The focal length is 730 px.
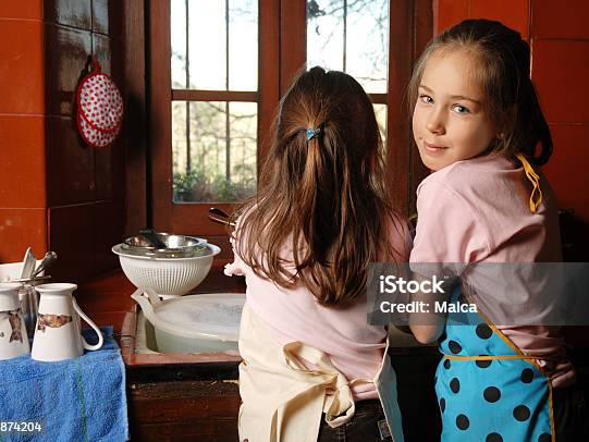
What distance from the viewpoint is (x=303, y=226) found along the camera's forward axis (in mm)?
1038

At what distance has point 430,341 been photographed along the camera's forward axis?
102 cm

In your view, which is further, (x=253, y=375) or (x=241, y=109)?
(x=241, y=109)

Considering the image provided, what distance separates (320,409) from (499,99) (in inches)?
19.3

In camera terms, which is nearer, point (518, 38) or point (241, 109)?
point (518, 38)

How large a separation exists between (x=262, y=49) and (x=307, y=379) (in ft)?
4.05

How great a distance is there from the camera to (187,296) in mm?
1516

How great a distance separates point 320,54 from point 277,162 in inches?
42.1

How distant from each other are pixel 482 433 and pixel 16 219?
1142 millimetres

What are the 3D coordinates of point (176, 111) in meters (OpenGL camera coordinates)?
(-0.33, 0.31, -2.04)

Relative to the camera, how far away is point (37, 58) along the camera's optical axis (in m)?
1.59

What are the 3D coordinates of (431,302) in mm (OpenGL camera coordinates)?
(188, -111, -997)

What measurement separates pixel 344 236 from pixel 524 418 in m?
0.34

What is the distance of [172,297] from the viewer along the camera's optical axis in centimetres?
151

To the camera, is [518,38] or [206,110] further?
[206,110]

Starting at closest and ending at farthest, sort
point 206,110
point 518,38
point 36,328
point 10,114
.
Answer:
1. point 518,38
2. point 36,328
3. point 10,114
4. point 206,110

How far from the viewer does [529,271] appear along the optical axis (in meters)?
0.95

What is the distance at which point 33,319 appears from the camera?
1308 mm

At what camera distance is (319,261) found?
104 centimetres

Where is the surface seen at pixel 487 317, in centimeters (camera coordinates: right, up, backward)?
(26, -13, -96)

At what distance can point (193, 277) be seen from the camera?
156 cm

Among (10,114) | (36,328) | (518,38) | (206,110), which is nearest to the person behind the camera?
(518,38)

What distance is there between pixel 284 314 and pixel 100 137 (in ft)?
3.05
